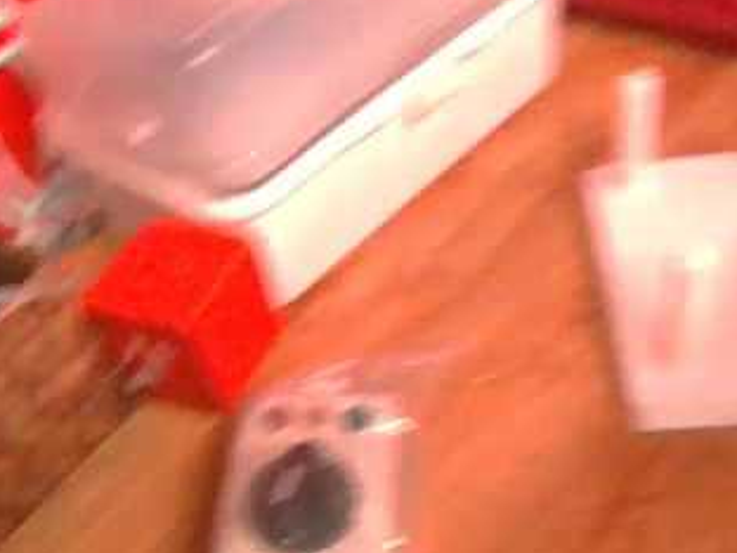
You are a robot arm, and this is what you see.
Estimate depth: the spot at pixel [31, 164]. It's 53.2 cm away.
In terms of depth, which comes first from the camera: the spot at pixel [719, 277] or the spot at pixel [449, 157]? The spot at pixel [719, 277] sits closer.
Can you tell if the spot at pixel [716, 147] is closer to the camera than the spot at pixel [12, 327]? No.
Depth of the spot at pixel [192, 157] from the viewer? About 39.6 cm.
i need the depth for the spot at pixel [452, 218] It's 48.3 cm away.
